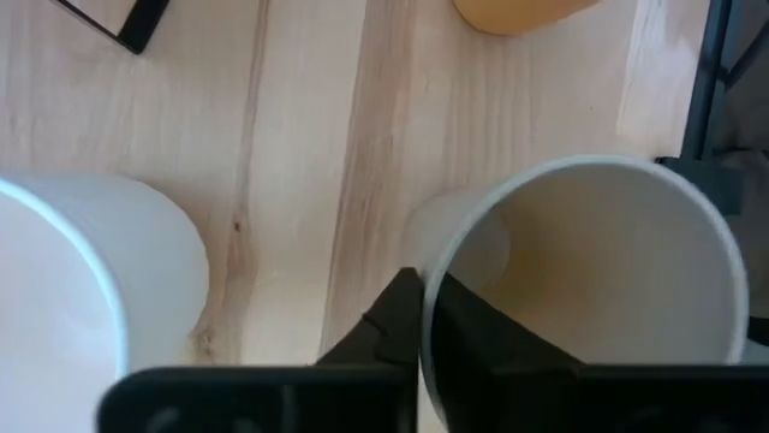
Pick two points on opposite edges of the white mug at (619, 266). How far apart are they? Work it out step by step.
True size ≈ 7.5 cm
Edges: (426, 302), (735, 245)
Apparent size = √((735 - 426)² + (302 - 245)²) = 314 px
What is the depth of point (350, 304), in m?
0.186
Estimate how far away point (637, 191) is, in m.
0.101
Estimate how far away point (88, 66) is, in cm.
15.9
